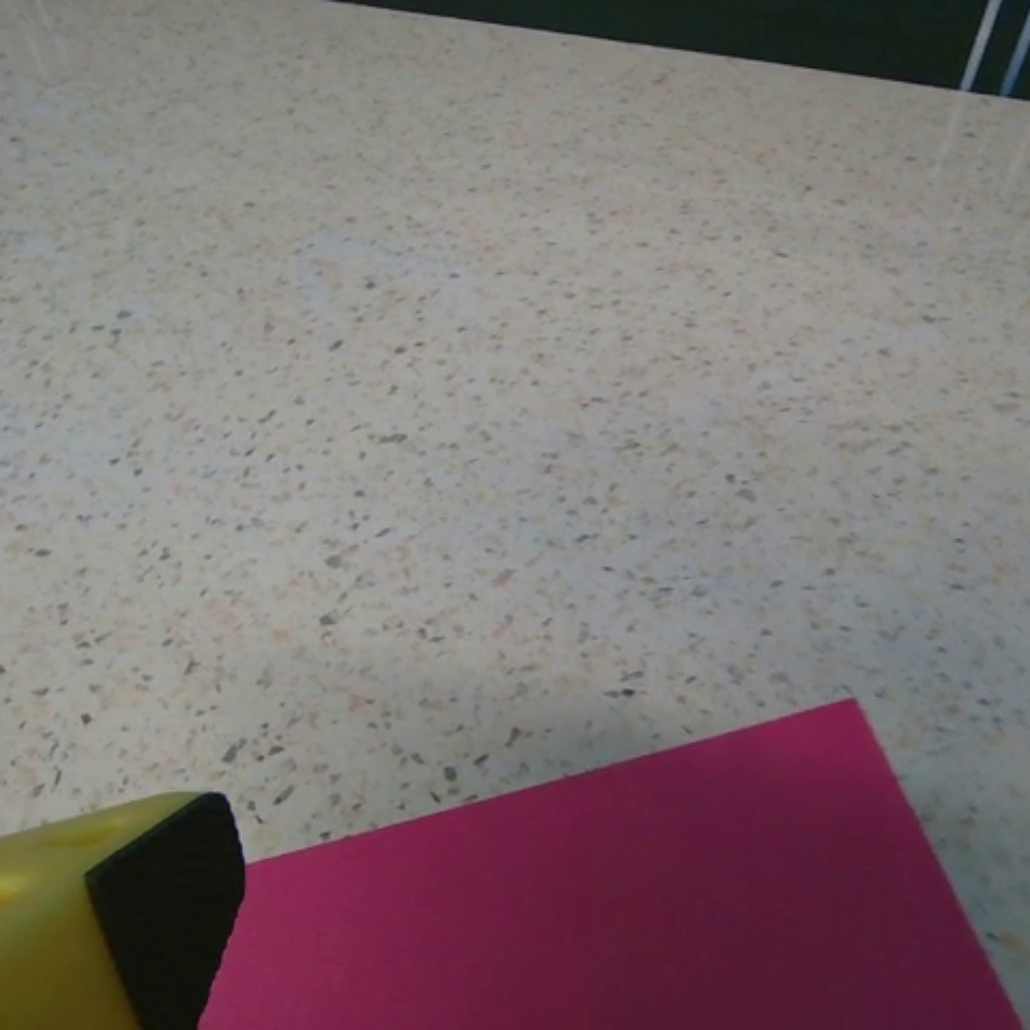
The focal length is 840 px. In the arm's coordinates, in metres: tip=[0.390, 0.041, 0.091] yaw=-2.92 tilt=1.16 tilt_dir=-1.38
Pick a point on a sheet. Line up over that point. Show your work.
Sheet: pixel (644, 891)
Spot straight below the gripper: (613, 994)
Error right in the picture ≈ 0.006 m
Error up in the picture ≈ 0.018 m
Picture right, in the arm's axes = (cos(yaw), sin(yaw)) = (cos(-2.92), sin(-2.92)) = (-0.976, -0.220)
Picture up, in the arm's axes = (-sin(yaw), cos(yaw)) = (0.220, -0.976)
Move = error right × picture right + error up × picture up = 0.006 × (-0.976, -0.220) + 0.018 × (0.220, -0.976) = (-0.002, -0.019) m
Goal = tip + move = (0.390, 0.041) + (-0.002, -0.019) = (0.388, 0.022) m
Length of the move = √((-0.002)² + (-0.019)²) = 0.019 m
Lined up before moving (within 0.02 m)? 0.019 < 0.02, so yes
